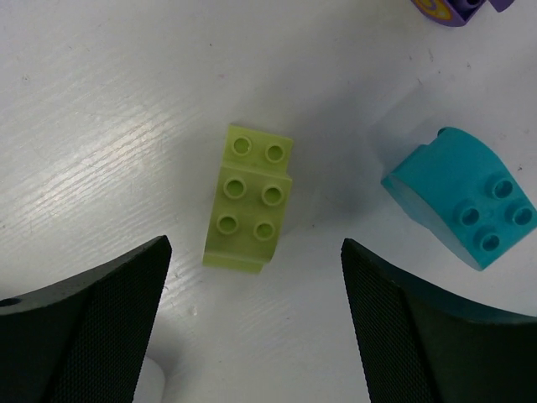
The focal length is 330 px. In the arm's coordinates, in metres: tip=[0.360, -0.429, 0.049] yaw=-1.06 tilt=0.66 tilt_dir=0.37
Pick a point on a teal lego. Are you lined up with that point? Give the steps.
Teal lego: at (466, 197)
Where the gripper would land, going straight down: (254, 242)
Offset right in the picture ≈ 0.081 m
Offset up in the picture ≈ 0.026 m
Picture right, in the arm's axes = (cos(yaw), sin(yaw)) = (cos(-1.06), sin(-1.06)) = (0.489, -0.872)
Picture up, in the arm's axes = (-sin(yaw), cos(yaw)) = (0.872, 0.489)
Move = offset right · picture right + offset up · picture up = 0.081 · (0.489, -0.872) + 0.026 · (0.872, 0.489) = (0.062, -0.058) m
New position = tip + move = (0.360, -0.429) + (0.062, -0.058) = (0.422, -0.487) m
Distance to move = √(0.062² + (-0.058)²) = 0.085 m
Lined up (within 0.02 m)? 0.085 ≥ 0.02, so no
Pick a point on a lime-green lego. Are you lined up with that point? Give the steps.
Lime-green lego: at (249, 199)
Where the gripper would land, going straight down: (254, 242)
Offset right in the picture ≈ -0.003 m
Offset up in the picture ≈ 0.022 m
Picture right, in the arm's axes = (cos(yaw), sin(yaw)) = (cos(-1.06), sin(-1.06)) = (0.489, -0.872)
Picture up, in the arm's axes = (-sin(yaw), cos(yaw)) = (0.872, 0.489)
Move = offset right · picture right + offset up · picture up = -0.003 · (0.489, -0.872) + 0.022 · (0.872, 0.489) = (0.018, 0.013) m
New position = tip + move = (0.360, -0.429) + (0.018, 0.013) = (0.378, -0.416) m
Distance to move = √(0.018² + 0.013²) = 0.022 m
Lined up (within 0.02 m)? 0.022 ≥ 0.02, so no
